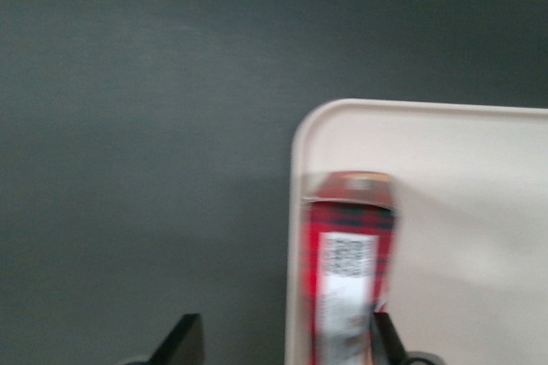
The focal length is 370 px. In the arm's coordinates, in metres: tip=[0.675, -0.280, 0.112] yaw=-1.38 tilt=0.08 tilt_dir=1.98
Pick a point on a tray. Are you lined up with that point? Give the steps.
Tray: at (501, 208)
Spot straight below the gripper: (303, 252)
Offset right in the picture ≈ 0.131 m
Offset up in the picture ≈ 0.031 m
Picture right, in the arm's axes = (cos(yaw), sin(yaw)) = (cos(-1.38), sin(-1.38)) = (0.190, -0.982)
Picture up, in the arm's axes = (-sin(yaw), cos(yaw)) = (0.982, 0.190)
Move = offset right · picture right + offset up · picture up = 0.131 · (0.190, -0.982) + 0.031 · (0.982, 0.190) = (0.055, -0.123) m
New position = tip + move = (0.675, -0.280) + (0.055, -0.123) = (0.730, -0.403) m
Length of the move = √(0.055² + (-0.123)²) = 0.135 m
Lined up (within 0.02 m)? 0.135 ≥ 0.02, so no
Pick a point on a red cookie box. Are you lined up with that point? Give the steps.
Red cookie box: at (347, 285)
Spot straight below the gripper: (303, 252)
Offset right in the picture ≈ 0.028 m
Offset up in the picture ≈ 0.016 m, ignoring height (the point only appears below the landing spot because of the viewpoint)
Picture right, in the arm's axes = (cos(yaw), sin(yaw)) = (cos(-1.38), sin(-1.38)) = (0.190, -0.982)
Picture up, in the arm's axes = (-sin(yaw), cos(yaw)) = (0.982, 0.190)
Move = offset right · picture right + offset up · picture up = 0.028 · (0.190, -0.982) + 0.016 · (0.982, 0.190) = (0.021, -0.024) m
New position = tip + move = (0.675, -0.280) + (0.021, -0.024) = (0.696, -0.304) m
Length of the move = √(0.021² + (-0.024)²) = 0.032 m
Lined up (within 0.02 m)? 0.032 ≥ 0.02, so no
